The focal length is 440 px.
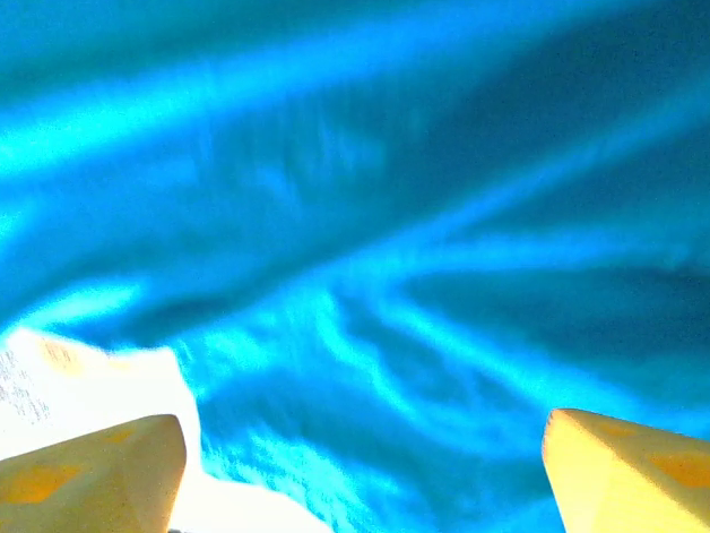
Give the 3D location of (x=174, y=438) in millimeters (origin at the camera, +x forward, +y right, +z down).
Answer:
(91, -37, 35)

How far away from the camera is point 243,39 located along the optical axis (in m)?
0.13

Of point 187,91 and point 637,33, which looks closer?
point 637,33

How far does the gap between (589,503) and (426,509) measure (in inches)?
4.40

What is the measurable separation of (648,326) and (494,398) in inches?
2.02

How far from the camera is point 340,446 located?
0.18 m

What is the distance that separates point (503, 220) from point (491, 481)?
0.10 meters

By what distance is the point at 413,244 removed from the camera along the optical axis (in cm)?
13.5

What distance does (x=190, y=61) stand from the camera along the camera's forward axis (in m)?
0.14

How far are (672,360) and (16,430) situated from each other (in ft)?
1.14

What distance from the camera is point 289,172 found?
0.14m

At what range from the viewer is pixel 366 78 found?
0.12 m

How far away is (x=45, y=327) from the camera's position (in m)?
0.22

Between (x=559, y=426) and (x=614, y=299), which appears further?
(x=614, y=299)

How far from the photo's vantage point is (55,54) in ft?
0.51

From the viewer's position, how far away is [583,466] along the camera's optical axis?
3.09 inches

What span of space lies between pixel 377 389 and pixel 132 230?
115 millimetres

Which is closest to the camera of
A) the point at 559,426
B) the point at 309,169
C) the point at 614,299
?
the point at 559,426

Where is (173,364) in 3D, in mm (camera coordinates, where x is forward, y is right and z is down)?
(198, -81, 44)

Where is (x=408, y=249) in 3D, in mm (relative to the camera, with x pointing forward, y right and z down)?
(136, 17, -5)

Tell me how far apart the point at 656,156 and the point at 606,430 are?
66 millimetres

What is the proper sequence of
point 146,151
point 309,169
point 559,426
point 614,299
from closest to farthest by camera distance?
point 559,426 < point 614,299 < point 309,169 < point 146,151

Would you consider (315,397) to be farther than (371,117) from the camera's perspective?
Yes
